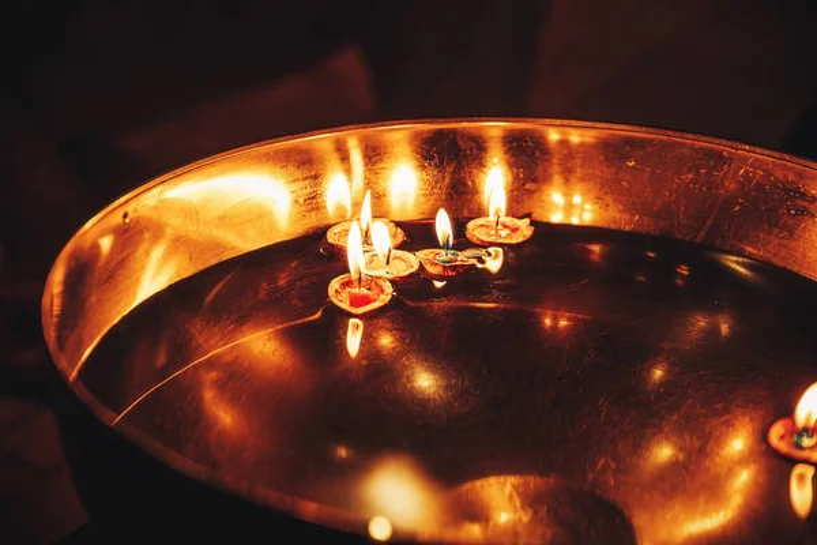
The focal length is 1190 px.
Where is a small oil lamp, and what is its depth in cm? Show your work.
Position in the image: (357, 281)
Edge pixels: (351, 222), (362, 312)
Size in the image = sqrt((362 - 351)^2 + (312 - 222)^2) = 91 px
Real size: about 6.9 cm
Depth = focal length * real size / size in the image = 1190 * 6.9 / 91 = 90.2 cm
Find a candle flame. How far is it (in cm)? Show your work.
Position in the image: (356, 252)
Edge pixels: (353, 221), (358, 285)
Size in the image = sqrt((358 - 353)^2 + (285 - 221)^2) = 64 px
Real size: about 4.9 cm
Depth = focal length * real size / size in the image = 1190 * 4.9 / 64 = 91.1 cm
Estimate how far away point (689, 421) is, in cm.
79.1
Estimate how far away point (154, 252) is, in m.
0.890
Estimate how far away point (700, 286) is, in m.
0.925
